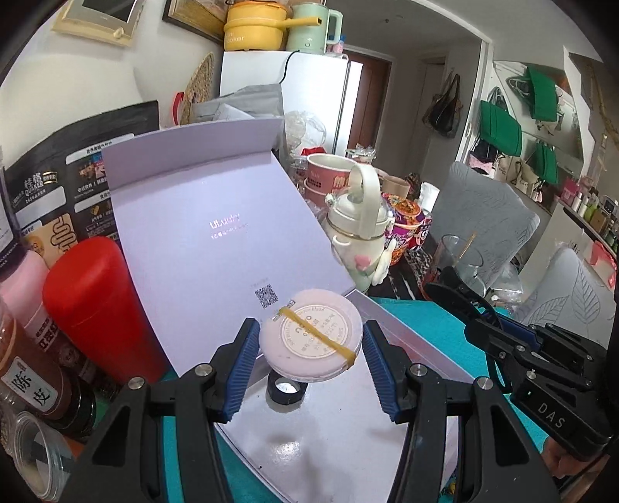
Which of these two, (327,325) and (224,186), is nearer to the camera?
(327,325)

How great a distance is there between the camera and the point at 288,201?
286mm

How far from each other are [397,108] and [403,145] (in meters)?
0.626

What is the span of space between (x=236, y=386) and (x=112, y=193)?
237 millimetres

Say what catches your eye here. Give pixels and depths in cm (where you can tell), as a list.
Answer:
- red canister (97, 306)
- open lilac box (348, 433): 19.8 cm
- black hair tie (285, 391)
- yellow rubber band (319, 334)

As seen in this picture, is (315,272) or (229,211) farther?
(315,272)

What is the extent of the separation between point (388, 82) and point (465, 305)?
3.881m

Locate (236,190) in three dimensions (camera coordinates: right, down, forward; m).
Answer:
(-0.082, -0.081, 0.255)

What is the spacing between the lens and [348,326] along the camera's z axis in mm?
114

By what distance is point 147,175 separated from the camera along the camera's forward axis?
20.3 cm

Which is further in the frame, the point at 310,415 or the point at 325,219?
the point at 325,219

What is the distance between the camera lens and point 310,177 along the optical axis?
0.343 metres

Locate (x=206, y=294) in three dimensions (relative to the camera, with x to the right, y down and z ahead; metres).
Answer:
(-0.092, 0.029, 0.199)

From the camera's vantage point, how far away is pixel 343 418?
0.694ft

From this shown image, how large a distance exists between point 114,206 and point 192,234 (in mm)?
96

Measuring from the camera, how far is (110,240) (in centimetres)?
16.1

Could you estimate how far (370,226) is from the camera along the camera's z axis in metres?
0.267

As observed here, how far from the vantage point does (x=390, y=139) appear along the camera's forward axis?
2926 millimetres
